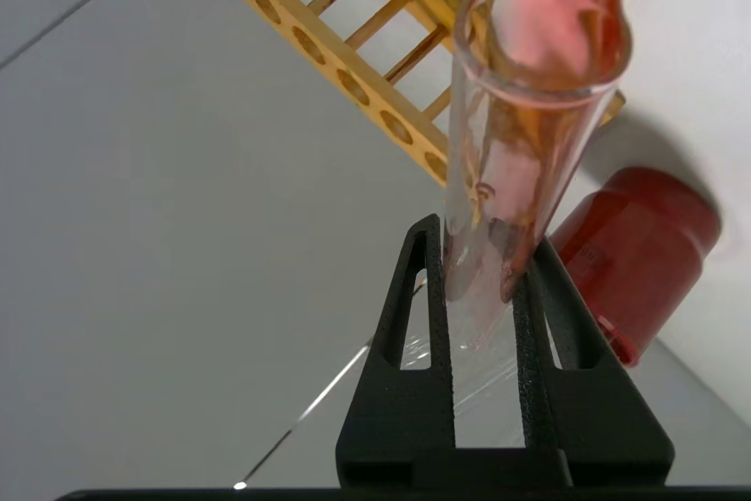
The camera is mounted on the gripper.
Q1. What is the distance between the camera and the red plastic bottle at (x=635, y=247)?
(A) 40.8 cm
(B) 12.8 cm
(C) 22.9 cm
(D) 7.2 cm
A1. (C)

